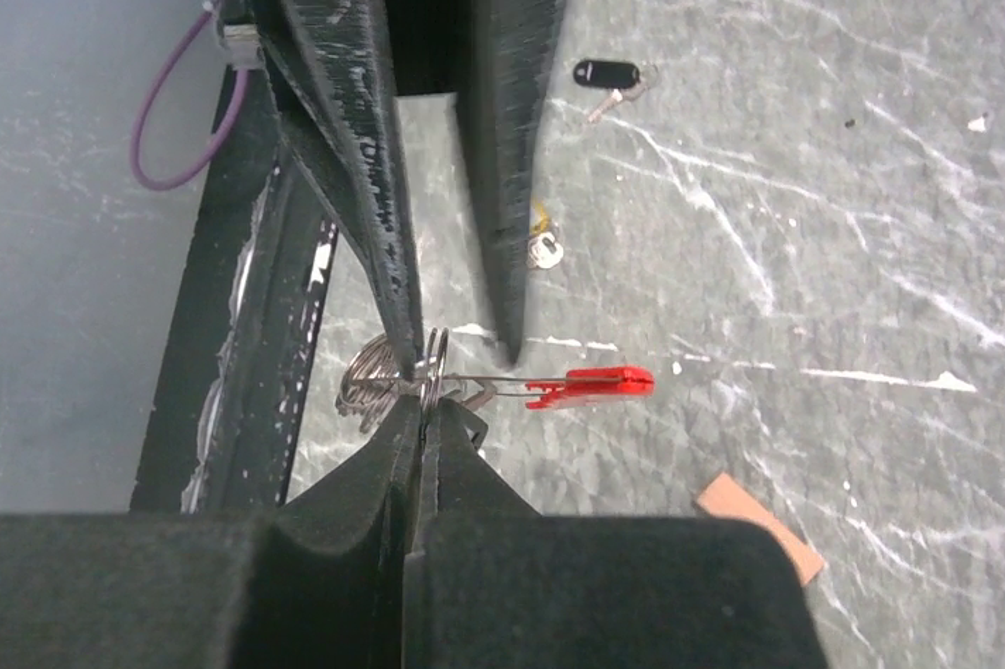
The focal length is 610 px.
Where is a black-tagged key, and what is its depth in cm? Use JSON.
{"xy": [599, 74], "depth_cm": 45.9}
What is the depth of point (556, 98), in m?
0.464
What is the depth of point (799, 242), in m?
0.410
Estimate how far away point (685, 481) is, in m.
0.392
